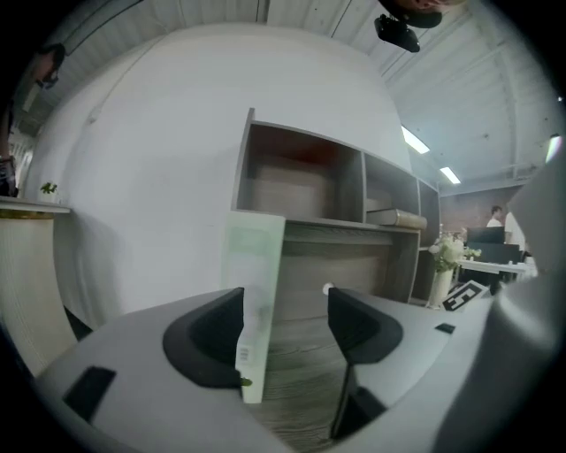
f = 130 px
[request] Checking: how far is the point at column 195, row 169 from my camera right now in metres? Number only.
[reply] 0.354
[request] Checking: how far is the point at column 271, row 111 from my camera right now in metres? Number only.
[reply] 0.405
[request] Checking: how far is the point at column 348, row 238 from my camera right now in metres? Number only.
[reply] 0.430
